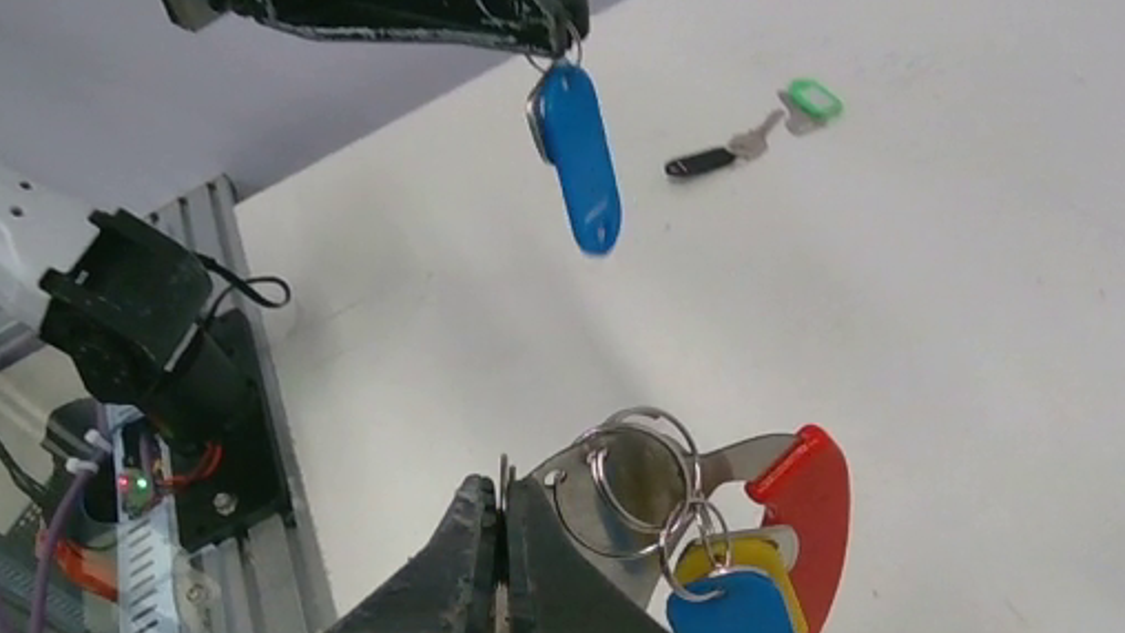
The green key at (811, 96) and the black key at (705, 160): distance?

8.7 cm

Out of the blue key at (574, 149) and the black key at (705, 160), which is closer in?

The blue key

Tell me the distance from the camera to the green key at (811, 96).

57.5 cm

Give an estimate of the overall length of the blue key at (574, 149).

4.5 cm

